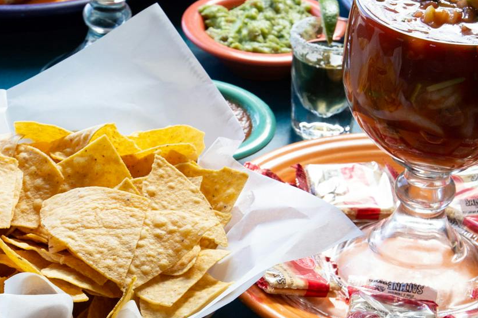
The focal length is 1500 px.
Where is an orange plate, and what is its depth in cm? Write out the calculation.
Position in the image: (232, 55)
Edge pixels: (184, 11), (290, 65)
Apparent span = √((290 - 184)² + (65 - 11)²) = 119 px
Real span ≈ 8.6 cm
Depth = focal length × real span / apparent span = 1500 × 8.6 / 119 = 108.4 cm
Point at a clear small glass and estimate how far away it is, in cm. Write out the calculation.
Position in the image: (317, 83)
Edge pixels: (309, 16), (324, 136)
Apparent span = √((324 - 309)² + (136 - 16)²) = 121 px
Real span ≈ 8.3 cm
Depth = focal length × real span / apparent span = 1500 × 8.3 / 121 = 102.9 cm
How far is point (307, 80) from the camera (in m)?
1.017
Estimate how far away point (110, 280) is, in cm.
82.8
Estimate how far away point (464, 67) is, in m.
0.825
